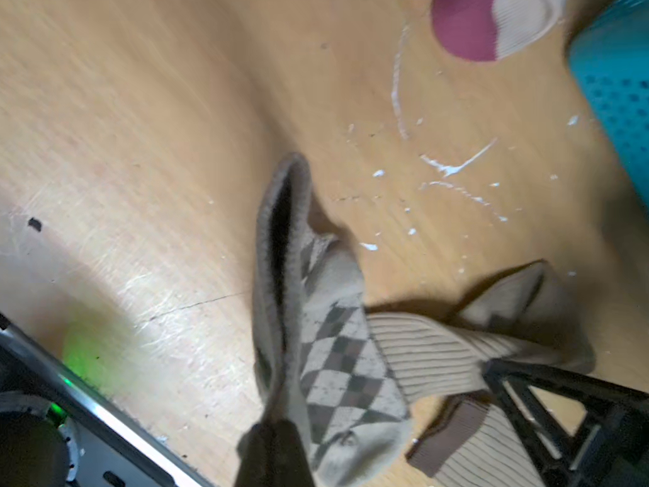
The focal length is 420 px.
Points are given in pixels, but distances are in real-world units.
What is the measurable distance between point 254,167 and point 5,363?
0.180 m

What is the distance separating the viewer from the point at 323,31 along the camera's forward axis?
24.8cm

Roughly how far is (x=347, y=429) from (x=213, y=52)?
0.251 m

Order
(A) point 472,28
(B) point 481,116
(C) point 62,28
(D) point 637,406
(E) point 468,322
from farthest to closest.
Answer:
(E) point 468,322 → (B) point 481,116 → (A) point 472,28 → (D) point 637,406 → (C) point 62,28

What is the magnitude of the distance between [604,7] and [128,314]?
373 mm

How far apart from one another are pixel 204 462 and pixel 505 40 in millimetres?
333

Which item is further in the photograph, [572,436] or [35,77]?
[572,436]

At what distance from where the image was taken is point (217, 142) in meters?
0.243

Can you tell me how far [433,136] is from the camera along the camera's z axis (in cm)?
29.2

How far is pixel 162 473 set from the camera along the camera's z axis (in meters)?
0.284

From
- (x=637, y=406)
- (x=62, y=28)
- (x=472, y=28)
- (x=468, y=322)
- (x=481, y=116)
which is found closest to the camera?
(x=62, y=28)

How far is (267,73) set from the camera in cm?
24.3

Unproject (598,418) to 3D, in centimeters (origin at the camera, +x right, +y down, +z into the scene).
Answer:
(14.0, 8.4, 25.7)

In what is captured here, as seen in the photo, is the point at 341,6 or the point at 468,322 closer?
the point at 341,6

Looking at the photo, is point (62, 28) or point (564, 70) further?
point (564, 70)

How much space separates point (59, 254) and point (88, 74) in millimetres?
99

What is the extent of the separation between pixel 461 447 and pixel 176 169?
0.282 meters

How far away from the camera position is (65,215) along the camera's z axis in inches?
8.82

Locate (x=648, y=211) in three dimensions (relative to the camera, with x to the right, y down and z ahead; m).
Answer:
(0.244, -0.026, 0.368)

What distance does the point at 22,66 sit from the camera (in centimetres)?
19.7

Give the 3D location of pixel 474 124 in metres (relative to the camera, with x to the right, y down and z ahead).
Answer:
(0.099, -0.077, 0.300)

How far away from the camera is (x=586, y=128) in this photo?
33.3 cm

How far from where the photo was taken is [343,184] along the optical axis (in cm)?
27.9
